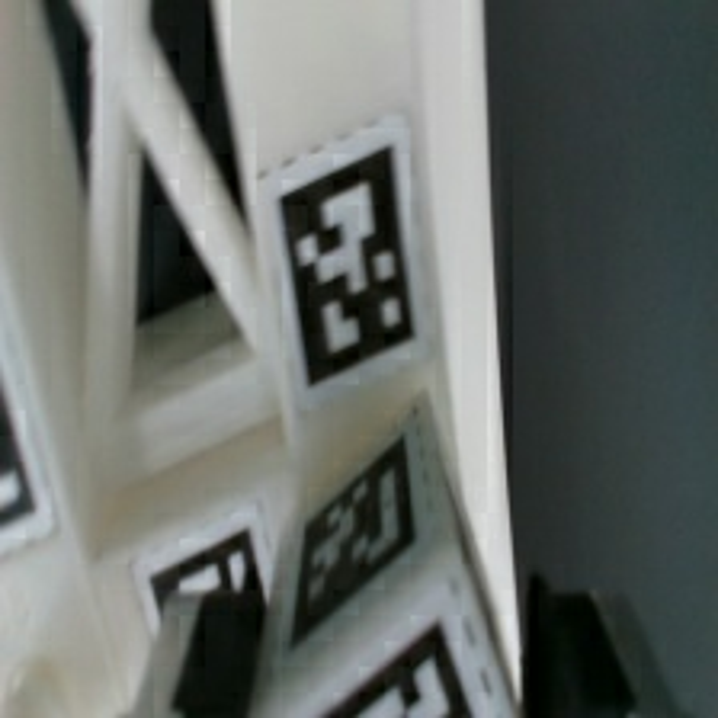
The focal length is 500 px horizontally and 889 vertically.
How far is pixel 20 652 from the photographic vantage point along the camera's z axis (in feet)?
0.344

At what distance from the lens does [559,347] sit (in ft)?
0.662

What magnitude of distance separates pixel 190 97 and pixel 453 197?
0.295 ft

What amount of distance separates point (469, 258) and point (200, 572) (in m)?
0.095

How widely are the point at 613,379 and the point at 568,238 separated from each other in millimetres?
40

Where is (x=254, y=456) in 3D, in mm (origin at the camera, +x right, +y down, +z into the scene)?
(-23, 12, 105)

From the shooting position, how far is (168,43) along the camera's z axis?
167 millimetres

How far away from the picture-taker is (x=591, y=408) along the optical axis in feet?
0.683

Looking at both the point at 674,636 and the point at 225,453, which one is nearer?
the point at 225,453

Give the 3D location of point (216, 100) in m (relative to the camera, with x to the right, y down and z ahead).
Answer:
(-0.050, -0.048, 0.172)

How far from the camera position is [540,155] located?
18.7 cm

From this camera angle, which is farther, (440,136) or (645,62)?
(645,62)

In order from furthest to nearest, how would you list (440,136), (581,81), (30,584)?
1. (581,81)
2. (440,136)
3. (30,584)

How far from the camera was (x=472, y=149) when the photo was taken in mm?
152

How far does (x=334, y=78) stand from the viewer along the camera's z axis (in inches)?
3.73

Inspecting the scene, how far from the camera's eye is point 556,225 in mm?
192

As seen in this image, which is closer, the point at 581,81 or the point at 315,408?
the point at 315,408

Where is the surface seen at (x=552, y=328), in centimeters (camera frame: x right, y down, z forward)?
(7.4, -0.6, 20.0)

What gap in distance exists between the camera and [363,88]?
0.095 meters

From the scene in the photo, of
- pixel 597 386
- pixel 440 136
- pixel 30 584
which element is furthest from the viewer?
pixel 597 386

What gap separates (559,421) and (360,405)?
133mm

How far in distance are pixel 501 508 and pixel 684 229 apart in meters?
0.101
